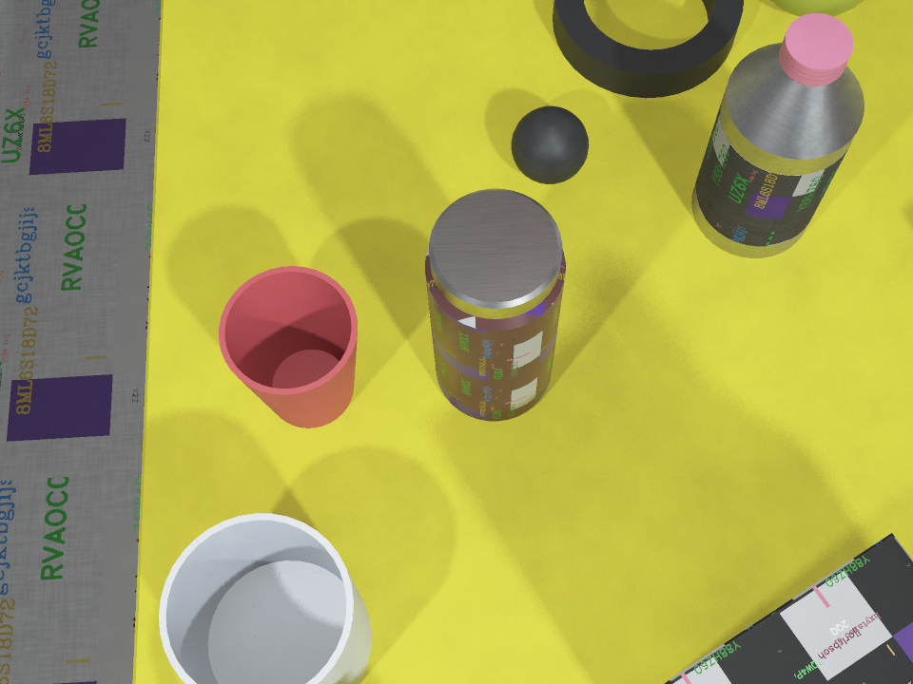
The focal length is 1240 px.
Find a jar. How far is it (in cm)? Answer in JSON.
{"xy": [495, 301], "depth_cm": 50.8}
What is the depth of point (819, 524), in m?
0.621
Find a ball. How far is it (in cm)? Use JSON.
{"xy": [550, 144], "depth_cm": 66.1}
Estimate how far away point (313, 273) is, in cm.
59.0
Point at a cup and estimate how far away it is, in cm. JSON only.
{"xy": [293, 343], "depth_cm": 64.9}
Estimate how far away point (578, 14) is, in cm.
71.1
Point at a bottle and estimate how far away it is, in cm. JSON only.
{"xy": [779, 139], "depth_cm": 57.4}
